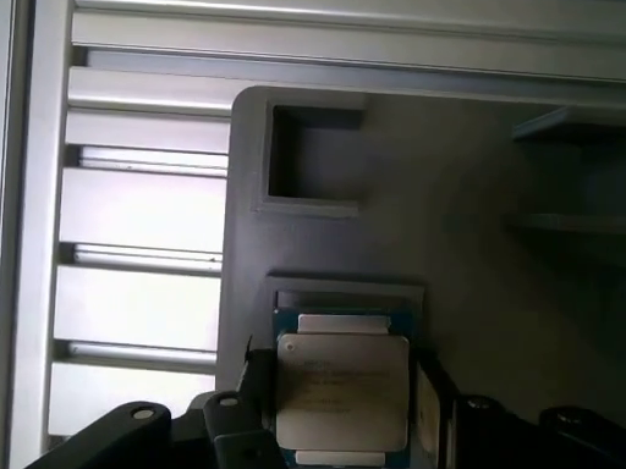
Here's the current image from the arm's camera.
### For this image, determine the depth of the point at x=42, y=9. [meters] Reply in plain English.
It's about 0.185 m away.

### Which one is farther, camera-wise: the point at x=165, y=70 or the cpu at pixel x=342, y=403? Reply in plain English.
That's the point at x=165, y=70.

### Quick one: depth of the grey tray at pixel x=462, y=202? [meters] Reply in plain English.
I'd estimate 0.184 m.

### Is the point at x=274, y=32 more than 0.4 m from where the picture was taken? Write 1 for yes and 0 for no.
0

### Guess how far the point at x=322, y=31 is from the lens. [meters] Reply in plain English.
Depth: 0.187 m.

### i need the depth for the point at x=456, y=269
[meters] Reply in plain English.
I'd estimate 0.186 m.

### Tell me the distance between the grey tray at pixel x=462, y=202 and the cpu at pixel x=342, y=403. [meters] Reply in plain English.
approx 0.086 m

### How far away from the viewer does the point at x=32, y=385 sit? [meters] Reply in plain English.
Looks like 0.195 m.

